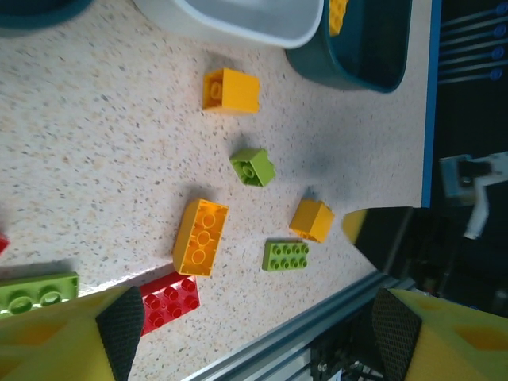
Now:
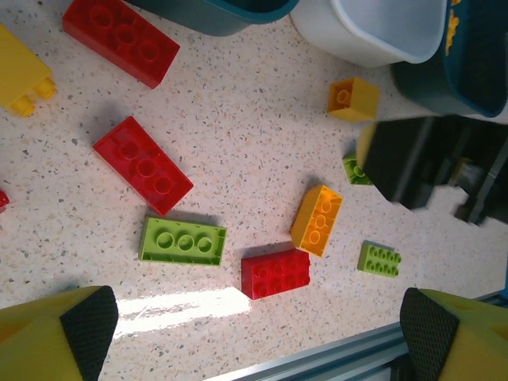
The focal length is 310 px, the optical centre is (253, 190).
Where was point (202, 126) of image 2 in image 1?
[22, 158]
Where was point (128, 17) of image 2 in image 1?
out of view
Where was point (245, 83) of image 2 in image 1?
[79, 93]
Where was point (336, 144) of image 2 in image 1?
[219, 143]
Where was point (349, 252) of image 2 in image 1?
[251, 254]
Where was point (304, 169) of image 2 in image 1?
[181, 180]
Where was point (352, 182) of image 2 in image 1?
[245, 182]
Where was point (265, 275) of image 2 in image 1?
hidden
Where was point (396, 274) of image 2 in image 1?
[304, 265]
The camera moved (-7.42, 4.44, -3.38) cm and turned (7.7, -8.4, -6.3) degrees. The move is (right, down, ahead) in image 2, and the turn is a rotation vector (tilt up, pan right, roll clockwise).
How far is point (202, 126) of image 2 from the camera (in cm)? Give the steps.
Same point in image 1: (22, 158)
Lens distortion: small
Without the rotation = (22, 158) rotated by (-7.7, 8.4, 6.3) degrees = (90, 180)
Disparity in x = 90 - 202 = -112 px
Pixels from centre = 90 - 253 = -163 px
Depth = (focal length × move right - pixels from centre × move ahead) / disparity = (310 × (-7.42) - (-163) × (-3.38)) / (-112) = (-2300.2 - 550.94) / (-112) = -2851.14 / (-112) = 25.5 cm
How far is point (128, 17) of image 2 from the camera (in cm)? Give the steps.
Same point in image 1: out of view, so can't triangulate
Depth ≈ 19.8 cm
